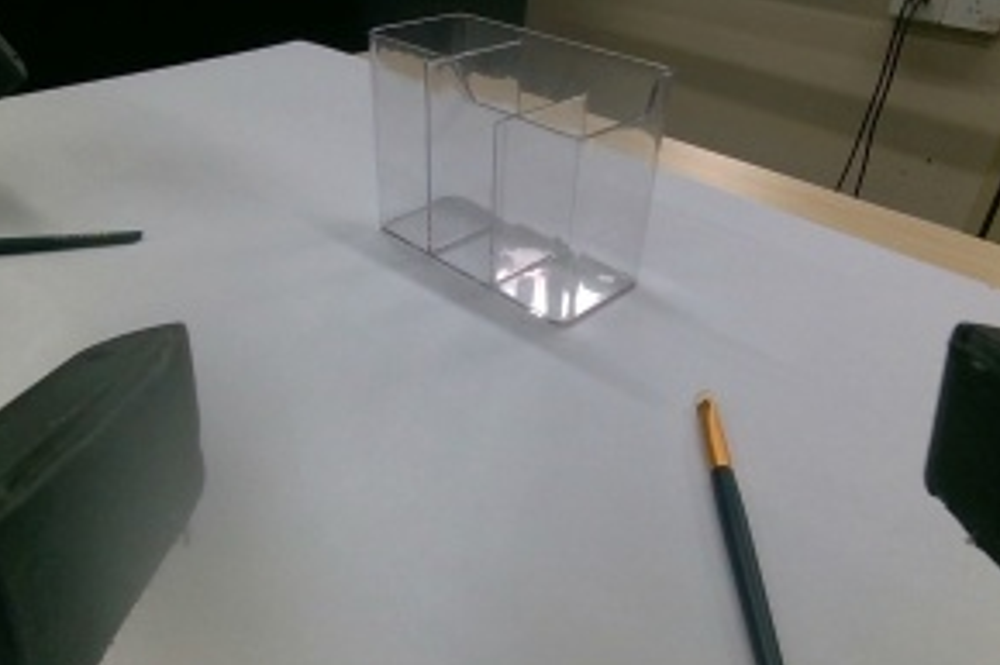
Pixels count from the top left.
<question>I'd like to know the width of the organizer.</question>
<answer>13.1 centimeters</answer>
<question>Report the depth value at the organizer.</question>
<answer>29.2 centimeters</answer>
